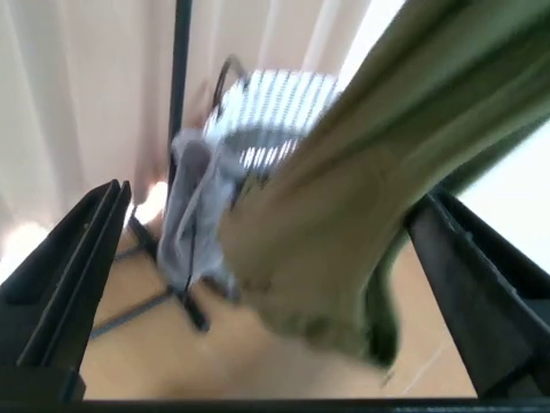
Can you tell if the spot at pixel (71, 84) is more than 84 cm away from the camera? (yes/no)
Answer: no
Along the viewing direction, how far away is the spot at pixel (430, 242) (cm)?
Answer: 15.4 cm
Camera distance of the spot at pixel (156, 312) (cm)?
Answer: 87.3 cm
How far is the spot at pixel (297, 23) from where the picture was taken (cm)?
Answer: 99.0 cm
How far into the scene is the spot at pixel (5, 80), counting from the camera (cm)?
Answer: 57.2 cm
